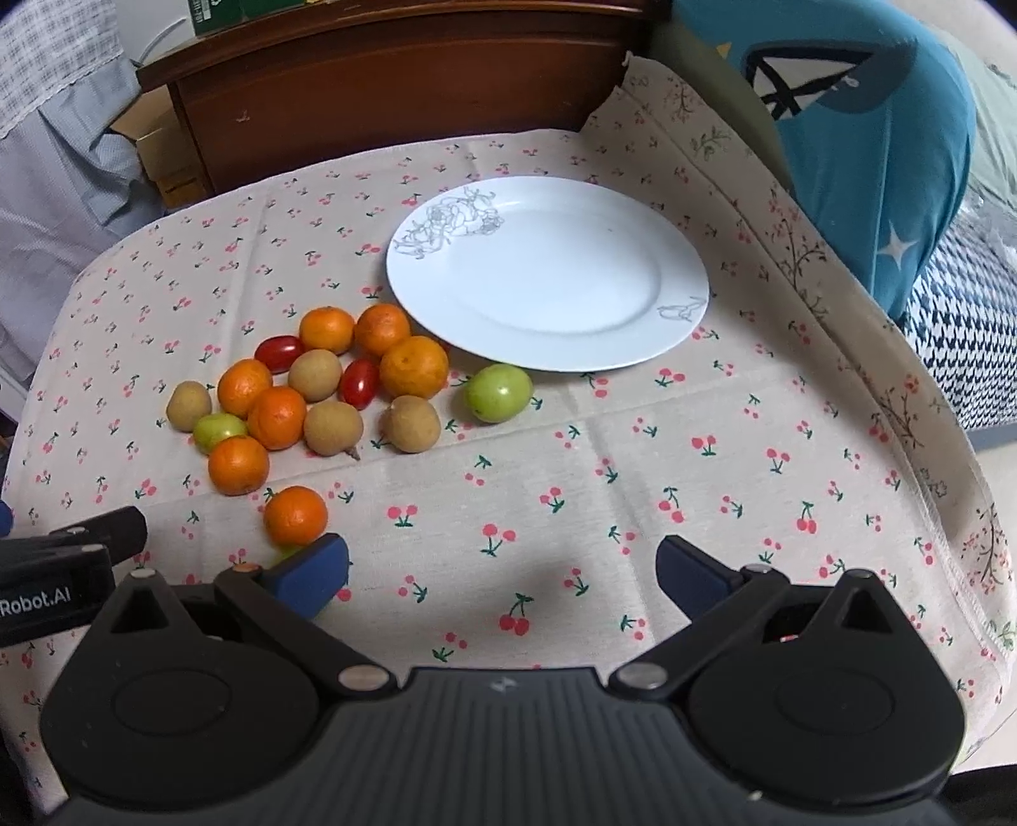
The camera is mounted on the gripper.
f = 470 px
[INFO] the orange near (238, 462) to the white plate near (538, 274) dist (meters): 0.208
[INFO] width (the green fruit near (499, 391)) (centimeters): 3.3
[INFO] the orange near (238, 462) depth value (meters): 0.199
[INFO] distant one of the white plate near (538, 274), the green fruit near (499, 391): white plate
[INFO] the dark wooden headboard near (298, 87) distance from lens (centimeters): 32.3
